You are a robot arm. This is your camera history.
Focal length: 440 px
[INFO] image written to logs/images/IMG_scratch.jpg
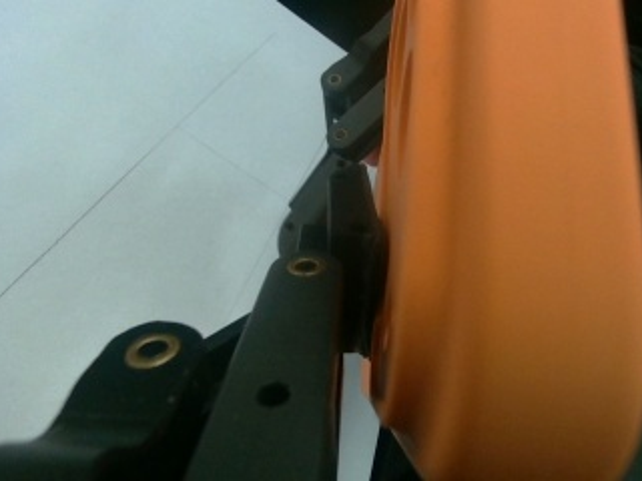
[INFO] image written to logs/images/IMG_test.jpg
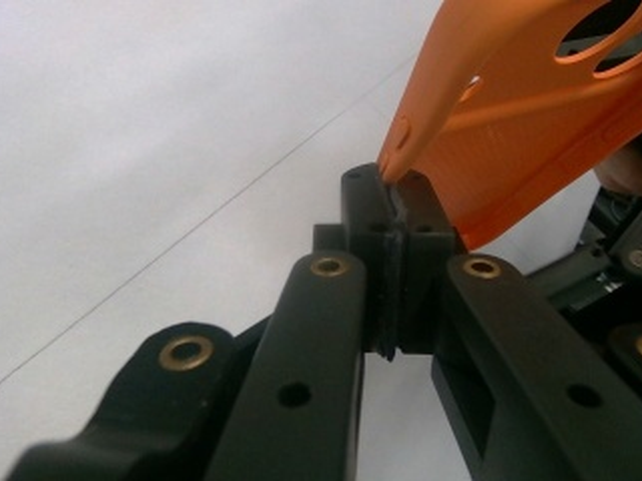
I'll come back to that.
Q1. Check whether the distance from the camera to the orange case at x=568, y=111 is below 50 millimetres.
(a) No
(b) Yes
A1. (a)

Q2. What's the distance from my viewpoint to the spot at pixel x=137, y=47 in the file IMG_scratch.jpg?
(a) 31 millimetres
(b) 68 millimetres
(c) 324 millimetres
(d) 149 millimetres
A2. (c)

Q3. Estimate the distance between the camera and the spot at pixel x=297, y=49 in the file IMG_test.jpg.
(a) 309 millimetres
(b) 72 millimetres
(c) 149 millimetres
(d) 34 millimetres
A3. (a)

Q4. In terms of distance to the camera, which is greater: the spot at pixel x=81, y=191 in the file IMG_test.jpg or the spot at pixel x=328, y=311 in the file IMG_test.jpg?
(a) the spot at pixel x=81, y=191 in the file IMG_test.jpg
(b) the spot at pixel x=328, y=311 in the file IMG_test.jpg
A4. (a)

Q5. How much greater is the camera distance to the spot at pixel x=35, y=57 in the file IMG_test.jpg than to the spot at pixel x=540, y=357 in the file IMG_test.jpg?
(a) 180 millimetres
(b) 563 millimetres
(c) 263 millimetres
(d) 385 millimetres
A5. (a)

